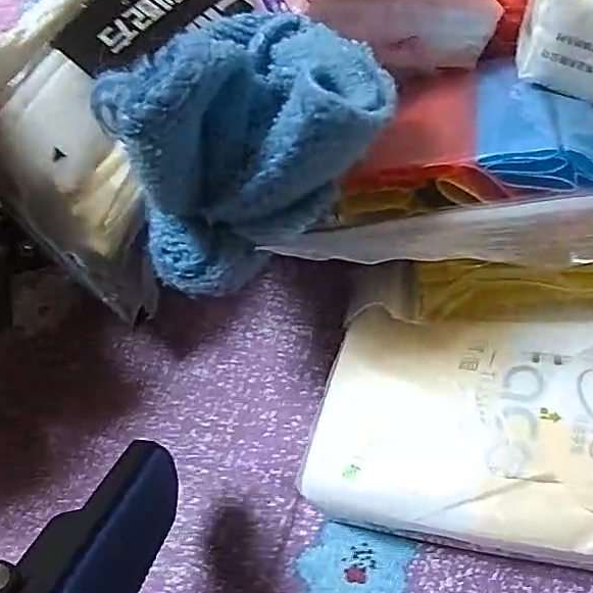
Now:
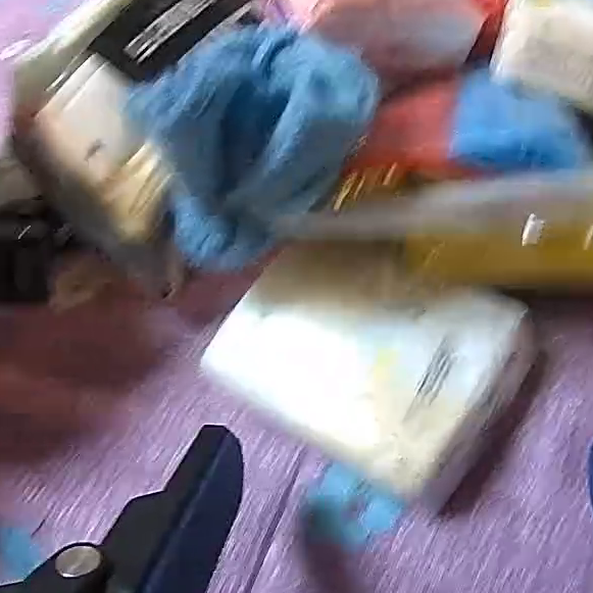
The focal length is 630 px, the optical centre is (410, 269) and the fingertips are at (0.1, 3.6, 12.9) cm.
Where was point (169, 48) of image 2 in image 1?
[148, 39]
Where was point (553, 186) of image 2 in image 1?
out of view
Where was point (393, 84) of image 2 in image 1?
[405, 83]
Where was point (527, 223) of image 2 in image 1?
[568, 245]
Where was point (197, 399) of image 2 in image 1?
[180, 438]
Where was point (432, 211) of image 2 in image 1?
[455, 229]
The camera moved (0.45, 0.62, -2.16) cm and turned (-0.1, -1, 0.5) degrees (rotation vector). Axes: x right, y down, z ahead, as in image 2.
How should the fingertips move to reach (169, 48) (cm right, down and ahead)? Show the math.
Match in image 1: (148, 39)
Lens distortion: too large to triangulate
Depth by eye ≈ 16.0 cm
Right of the camera ≈ -6.8 cm
Down from the camera ≈ -6.2 cm
From the fingertips = (right, down, depth) − fingertips = (-6.8, -6.2, 16.0) − (0.1, 3.6, 12.9) = (-6.9, -9.8, 3.1) cm
Between the fingers? no
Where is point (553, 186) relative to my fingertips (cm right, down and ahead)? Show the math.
Match in image 1: out of view, so can't triangulate
Depth by eye ≈ 12.8 cm
Right of the camera = (x − centre x) × depth ÷ focal length = (553 − 410) × 12.8 ÷ 630 = 2.9 cm
Down from the camera = (y − centre y) × depth ÷ focal length = (186 − 269) × 12.8 ÷ 630 = -1.7 cm
From the fingertips = (right, down, depth) − fingertips = (2.9, -1.7, 12.8) − (0.1, 3.6, 12.9) = (2.8, -5.3, -0.1) cm
Between the fingers? no
